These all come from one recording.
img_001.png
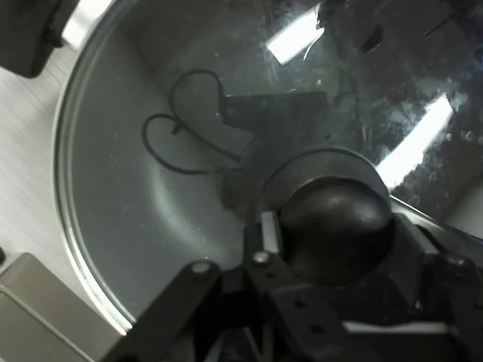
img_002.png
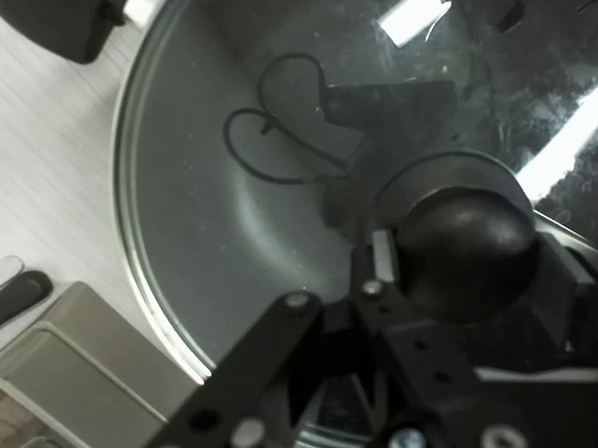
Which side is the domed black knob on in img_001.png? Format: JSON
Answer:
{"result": "right"}
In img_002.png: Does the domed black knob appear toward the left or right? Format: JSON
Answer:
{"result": "right"}
